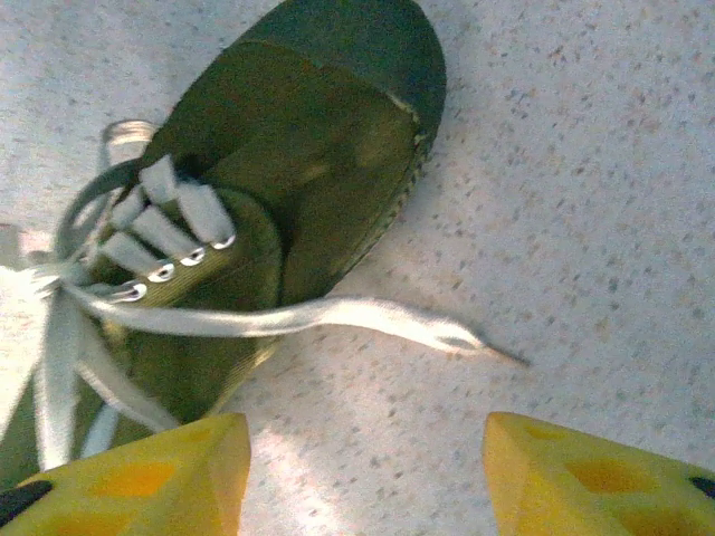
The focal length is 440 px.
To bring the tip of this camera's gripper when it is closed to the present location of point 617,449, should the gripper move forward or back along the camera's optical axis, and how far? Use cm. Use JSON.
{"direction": "back", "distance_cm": 2.2}

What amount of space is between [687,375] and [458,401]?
0.261 feet

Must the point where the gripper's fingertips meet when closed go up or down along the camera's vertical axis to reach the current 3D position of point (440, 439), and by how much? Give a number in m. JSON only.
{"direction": "down", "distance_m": 0.030}

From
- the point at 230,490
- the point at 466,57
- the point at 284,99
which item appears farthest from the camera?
the point at 466,57

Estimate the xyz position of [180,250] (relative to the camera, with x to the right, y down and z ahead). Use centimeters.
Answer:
(-5.9, -0.7, 14.3)

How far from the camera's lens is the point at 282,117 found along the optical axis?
6.22 inches

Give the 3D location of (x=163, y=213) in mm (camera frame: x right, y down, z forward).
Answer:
(-63, -19, 140)

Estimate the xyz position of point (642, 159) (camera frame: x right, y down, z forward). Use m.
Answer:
(0.105, -0.042, 0.160)

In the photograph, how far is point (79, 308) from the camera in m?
0.135

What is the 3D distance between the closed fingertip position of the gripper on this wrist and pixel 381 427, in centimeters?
8.8

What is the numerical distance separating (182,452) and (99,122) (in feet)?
0.710

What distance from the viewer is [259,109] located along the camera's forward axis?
16.4 cm

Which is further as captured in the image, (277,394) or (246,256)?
(277,394)

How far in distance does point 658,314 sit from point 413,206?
98 mm

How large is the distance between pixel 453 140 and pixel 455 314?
71 millimetres

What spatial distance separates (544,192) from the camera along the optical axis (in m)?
0.168

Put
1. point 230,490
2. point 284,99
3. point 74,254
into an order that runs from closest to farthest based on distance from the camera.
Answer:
1. point 230,490
2. point 74,254
3. point 284,99

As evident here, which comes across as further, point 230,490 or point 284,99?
point 284,99

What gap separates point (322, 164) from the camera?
14.9cm

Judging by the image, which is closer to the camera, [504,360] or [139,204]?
[139,204]

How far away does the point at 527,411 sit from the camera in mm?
163

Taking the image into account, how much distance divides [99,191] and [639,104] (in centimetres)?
20.4

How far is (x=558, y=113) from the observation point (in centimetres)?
16.9

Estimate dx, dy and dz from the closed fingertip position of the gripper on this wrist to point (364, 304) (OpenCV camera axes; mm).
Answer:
(1, -22, 76)

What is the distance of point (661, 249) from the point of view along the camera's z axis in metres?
0.156

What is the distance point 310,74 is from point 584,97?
105 millimetres

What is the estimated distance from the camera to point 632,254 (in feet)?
0.520
